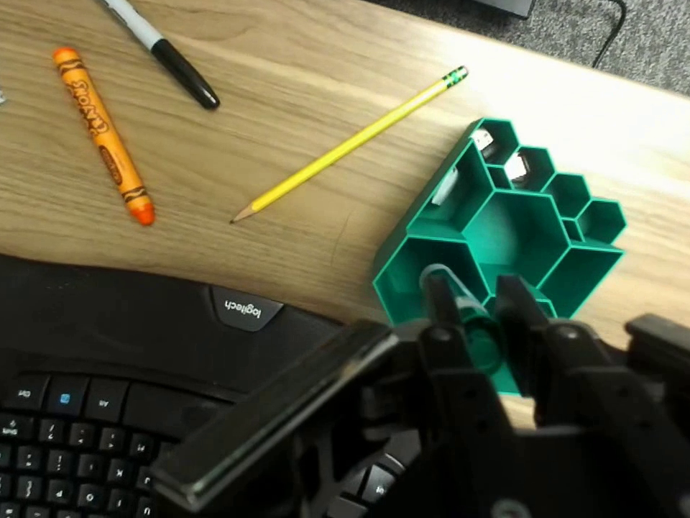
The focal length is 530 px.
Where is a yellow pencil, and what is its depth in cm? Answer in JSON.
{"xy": [461, 73], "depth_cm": 33.8}
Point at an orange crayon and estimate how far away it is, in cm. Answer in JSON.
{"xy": [74, 74], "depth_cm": 33.0}
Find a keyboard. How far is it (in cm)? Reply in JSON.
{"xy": [90, 360], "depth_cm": 33.6}
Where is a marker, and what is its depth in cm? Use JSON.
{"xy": [202, 96], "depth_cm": 33.6}
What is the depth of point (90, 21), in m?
0.342
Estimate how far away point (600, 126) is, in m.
0.346
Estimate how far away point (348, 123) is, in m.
0.349
